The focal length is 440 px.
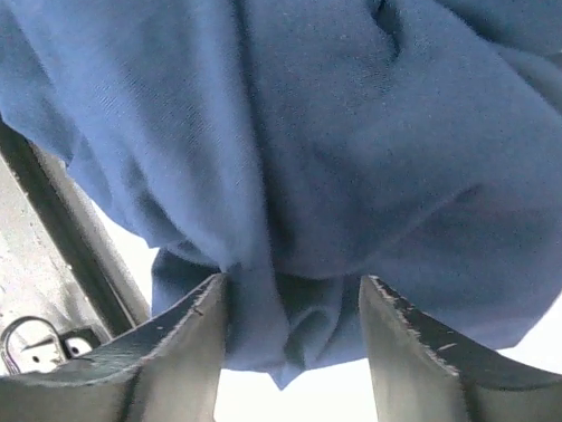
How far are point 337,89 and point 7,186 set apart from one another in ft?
0.770

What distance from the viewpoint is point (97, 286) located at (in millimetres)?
296

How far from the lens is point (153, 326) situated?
3.86 inches

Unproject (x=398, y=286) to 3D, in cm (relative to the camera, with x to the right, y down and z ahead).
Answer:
(4.8, 3.1, 17.5)

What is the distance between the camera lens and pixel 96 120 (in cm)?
15.2

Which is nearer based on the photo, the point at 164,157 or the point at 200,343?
the point at 200,343

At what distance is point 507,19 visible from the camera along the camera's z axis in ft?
0.481

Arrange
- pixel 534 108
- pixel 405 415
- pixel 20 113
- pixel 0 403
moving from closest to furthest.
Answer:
pixel 0 403, pixel 405 415, pixel 534 108, pixel 20 113

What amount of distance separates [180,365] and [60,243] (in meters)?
0.231

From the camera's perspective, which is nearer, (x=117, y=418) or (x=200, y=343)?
(x=117, y=418)

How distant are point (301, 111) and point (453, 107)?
0.048 m

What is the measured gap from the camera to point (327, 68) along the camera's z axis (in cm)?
14.1

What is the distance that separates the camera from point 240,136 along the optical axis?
0.460 ft

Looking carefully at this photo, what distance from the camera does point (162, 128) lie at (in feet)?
0.464

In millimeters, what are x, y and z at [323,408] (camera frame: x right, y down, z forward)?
(27, 128, 275)

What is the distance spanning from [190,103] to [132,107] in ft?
0.061

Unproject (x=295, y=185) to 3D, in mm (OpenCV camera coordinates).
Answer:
(5, -8, 151)

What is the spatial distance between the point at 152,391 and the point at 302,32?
0.367 feet

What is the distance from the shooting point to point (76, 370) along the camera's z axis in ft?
0.236

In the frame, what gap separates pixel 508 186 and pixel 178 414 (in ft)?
0.411

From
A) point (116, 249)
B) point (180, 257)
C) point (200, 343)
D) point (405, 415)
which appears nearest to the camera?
point (405, 415)

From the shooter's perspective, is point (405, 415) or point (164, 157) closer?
point (405, 415)

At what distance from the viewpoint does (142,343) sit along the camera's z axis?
88 millimetres
